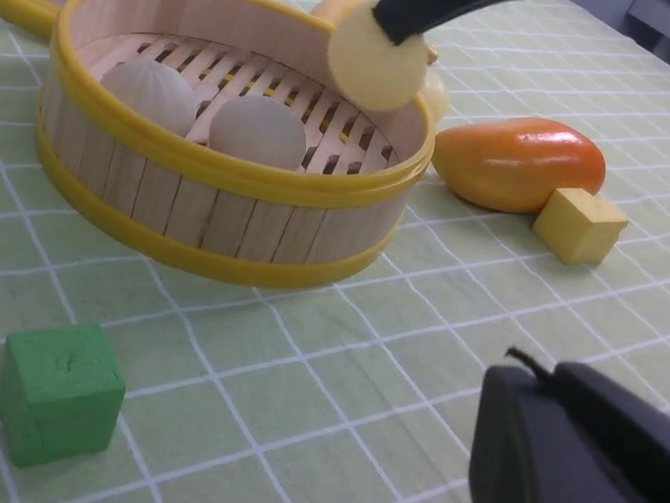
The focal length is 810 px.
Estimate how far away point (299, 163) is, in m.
0.422
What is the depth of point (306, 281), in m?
0.407
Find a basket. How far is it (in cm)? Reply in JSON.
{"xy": [245, 223], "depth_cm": 37.8}
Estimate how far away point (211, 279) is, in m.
0.397
